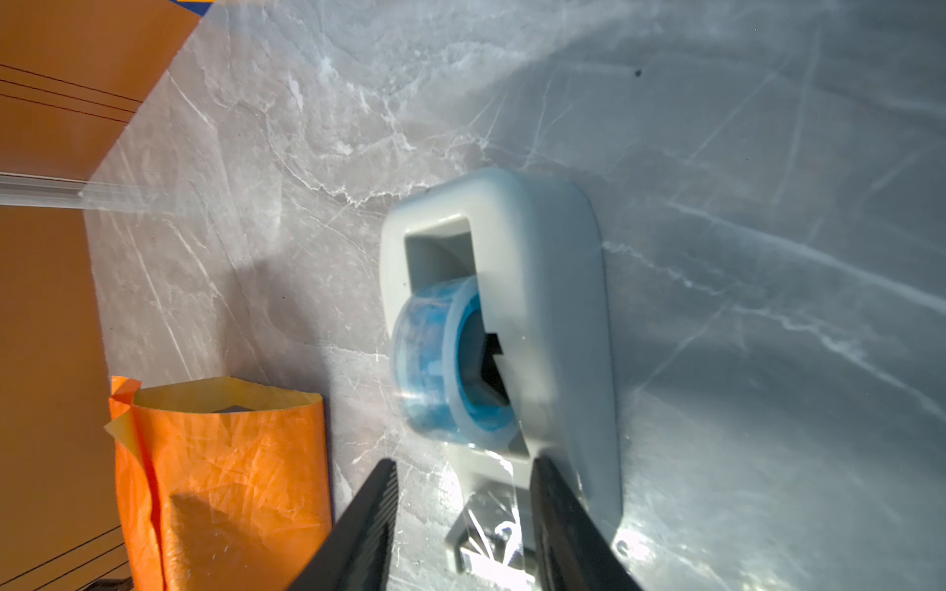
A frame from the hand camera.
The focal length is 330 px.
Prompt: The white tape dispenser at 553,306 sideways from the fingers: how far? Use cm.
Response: Probably 2.1 centimeters right.

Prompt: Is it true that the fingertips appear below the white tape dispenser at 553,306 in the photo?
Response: Yes.

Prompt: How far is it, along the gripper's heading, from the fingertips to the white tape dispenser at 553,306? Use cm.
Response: It's 0.8 centimeters.

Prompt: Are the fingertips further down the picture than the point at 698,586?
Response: No.

